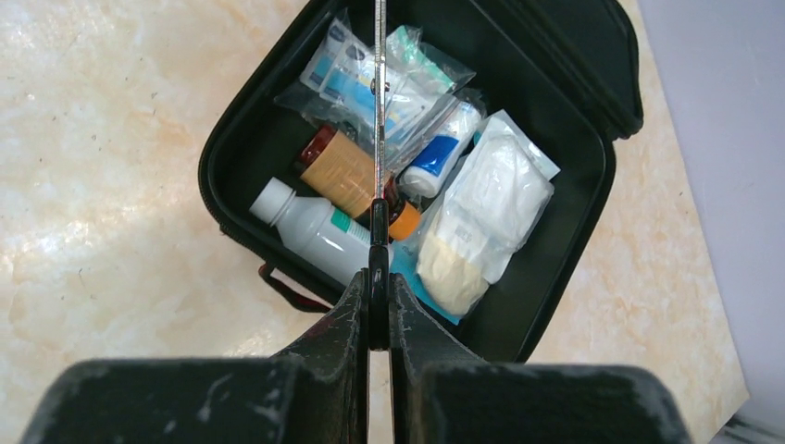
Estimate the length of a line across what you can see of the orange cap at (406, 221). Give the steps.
Actual span: about 2.8 cm
Endpoints: (395, 238), (415, 209)
Apparent span = sqrt((415 - 395)^2 + (238 - 209)^2) = 35 px
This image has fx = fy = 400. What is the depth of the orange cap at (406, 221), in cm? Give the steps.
Depth = focal length * actual span / apparent span = 400 * 2.8 / 35 = 32.0 cm
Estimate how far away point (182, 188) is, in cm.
27.6
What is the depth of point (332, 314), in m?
0.100
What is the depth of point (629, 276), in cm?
45.4
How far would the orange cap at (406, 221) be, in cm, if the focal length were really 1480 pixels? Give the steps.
Depth = focal length * actual span / apparent span = 1480 * 2.8 / 35 = 118.4 cm
